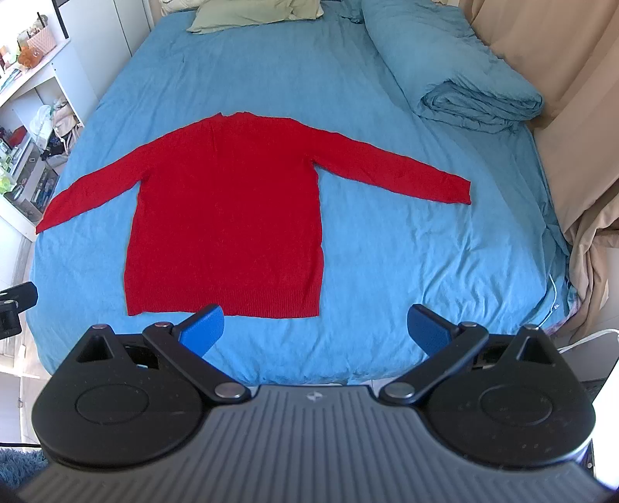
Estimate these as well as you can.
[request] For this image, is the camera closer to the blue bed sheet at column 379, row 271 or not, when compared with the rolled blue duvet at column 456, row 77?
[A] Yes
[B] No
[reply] A
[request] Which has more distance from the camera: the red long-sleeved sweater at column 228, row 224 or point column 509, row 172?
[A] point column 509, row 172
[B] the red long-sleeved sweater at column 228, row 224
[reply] A
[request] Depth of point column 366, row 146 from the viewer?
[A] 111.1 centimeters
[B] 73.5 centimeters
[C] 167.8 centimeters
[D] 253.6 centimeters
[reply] B
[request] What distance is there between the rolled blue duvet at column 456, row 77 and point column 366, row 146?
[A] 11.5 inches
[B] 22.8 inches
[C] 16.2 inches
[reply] C
